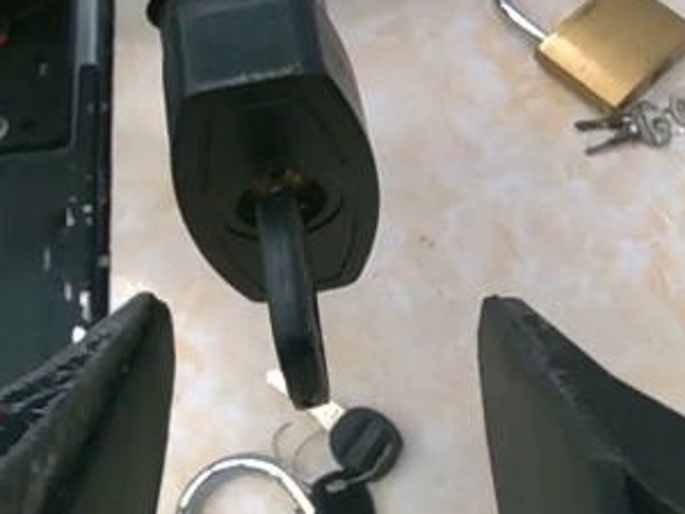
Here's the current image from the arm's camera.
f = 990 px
How far from the camera would you say the surface at (x=583, y=293) is, in m? Answer: 0.435
Does the surface at (x=14, y=23) appear deeper in the image than the surface at (x=329, y=503)? Answer: yes
Estimate the camera's range to the surface at (x=30, y=142). Answer in m. Answer: 0.465
What distance separates the surface at (x=674, y=90) from the camera, in m? Answer: 0.475
Looking at this photo, what's the depth of the surface at (x=466, y=37), in m? Answer: 0.493
